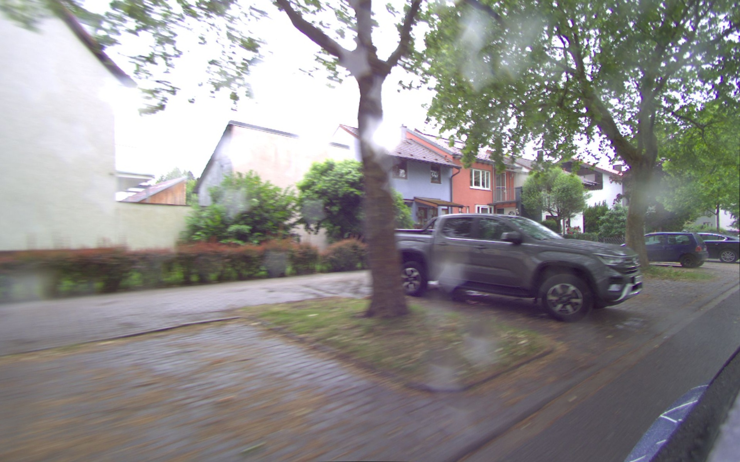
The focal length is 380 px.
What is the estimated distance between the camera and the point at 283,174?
19.3 metres

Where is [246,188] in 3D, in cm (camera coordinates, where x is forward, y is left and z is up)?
(1546, 480, 147)

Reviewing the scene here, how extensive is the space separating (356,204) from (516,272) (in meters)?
10.2

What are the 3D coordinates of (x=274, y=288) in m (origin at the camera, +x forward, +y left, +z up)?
(8.92, 2.11, -1.40)

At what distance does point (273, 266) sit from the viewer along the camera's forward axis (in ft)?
36.6

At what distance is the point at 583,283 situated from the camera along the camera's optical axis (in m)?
6.16

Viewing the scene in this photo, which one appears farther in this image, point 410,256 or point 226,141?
point 226,141

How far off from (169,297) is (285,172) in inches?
482

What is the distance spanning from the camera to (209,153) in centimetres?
1883

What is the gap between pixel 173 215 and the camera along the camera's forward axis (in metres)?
15.6

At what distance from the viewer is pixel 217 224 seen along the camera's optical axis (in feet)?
48.6

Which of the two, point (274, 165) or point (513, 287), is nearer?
point (513, 287)

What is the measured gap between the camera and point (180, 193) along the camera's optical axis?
35.3 metres

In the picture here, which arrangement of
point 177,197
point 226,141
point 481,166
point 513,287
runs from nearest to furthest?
1. point 513,287
2. point 226,141
3. point 481,166
4. point 177,197

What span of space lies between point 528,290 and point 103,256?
351 inches

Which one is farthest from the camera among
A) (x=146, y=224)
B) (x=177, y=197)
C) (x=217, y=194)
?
(x=177, y=197)

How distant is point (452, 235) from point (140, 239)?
1242 cm

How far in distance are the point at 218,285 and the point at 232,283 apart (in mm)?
423

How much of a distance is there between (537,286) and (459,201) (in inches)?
847

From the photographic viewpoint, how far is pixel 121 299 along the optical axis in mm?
7630

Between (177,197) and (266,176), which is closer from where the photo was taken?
(266,176)

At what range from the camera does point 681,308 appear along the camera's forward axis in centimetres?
712

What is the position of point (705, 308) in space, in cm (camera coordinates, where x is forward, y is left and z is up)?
(735, -654, -151)
